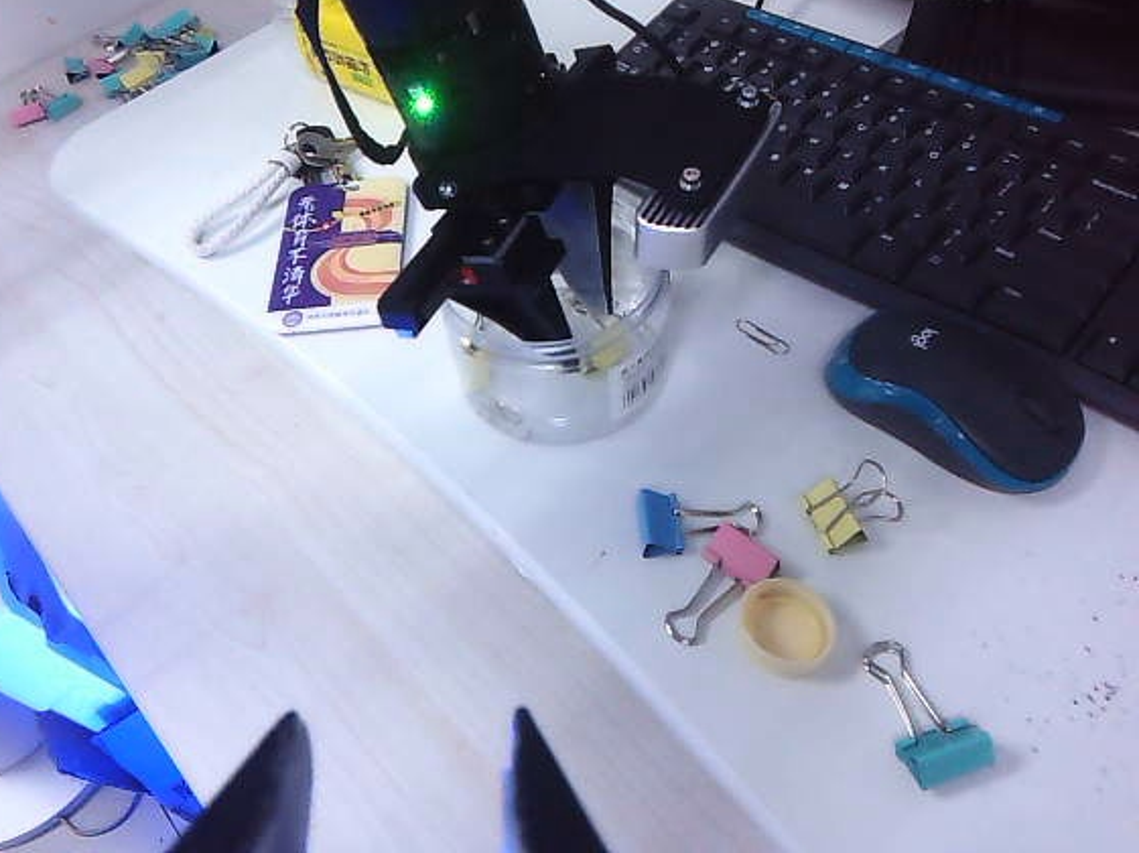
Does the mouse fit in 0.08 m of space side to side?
Yes.
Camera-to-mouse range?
0.35 m.
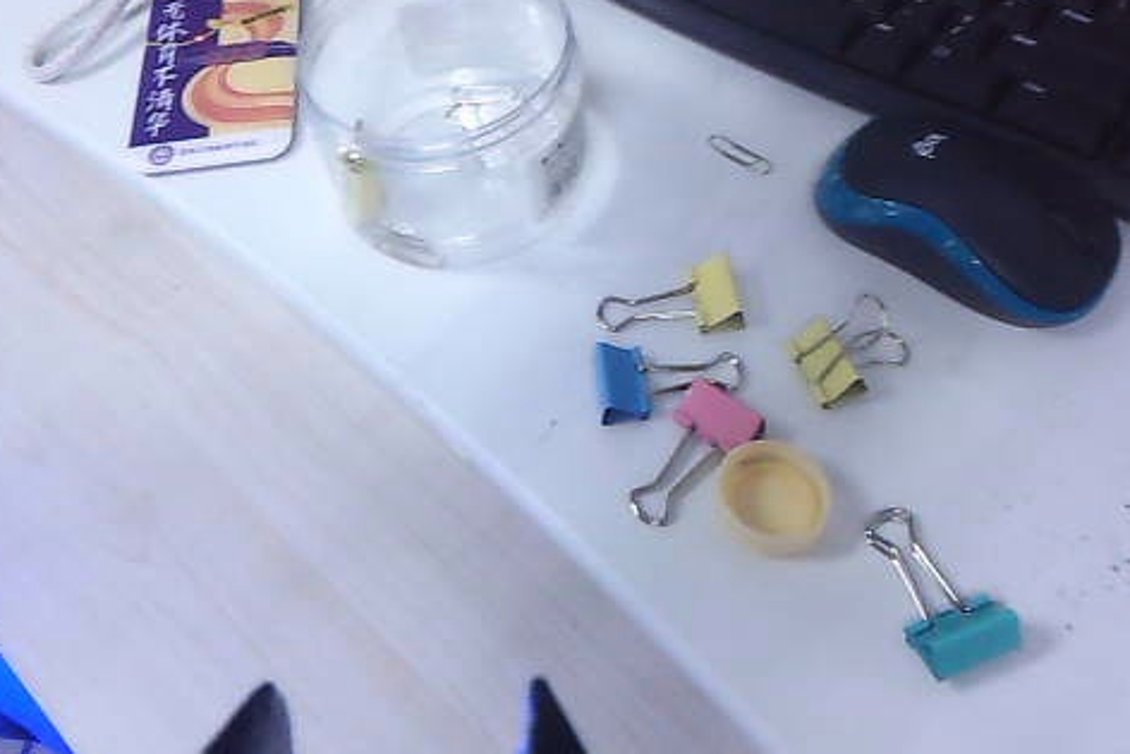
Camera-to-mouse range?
0.35 m.
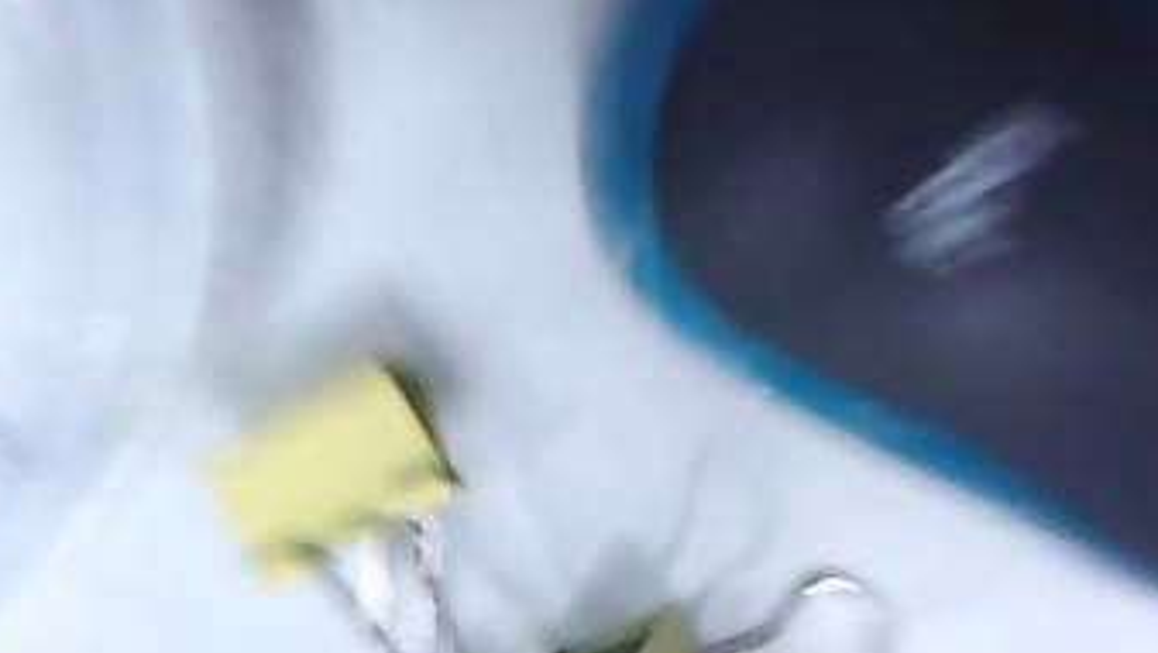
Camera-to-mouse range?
0.12 m.
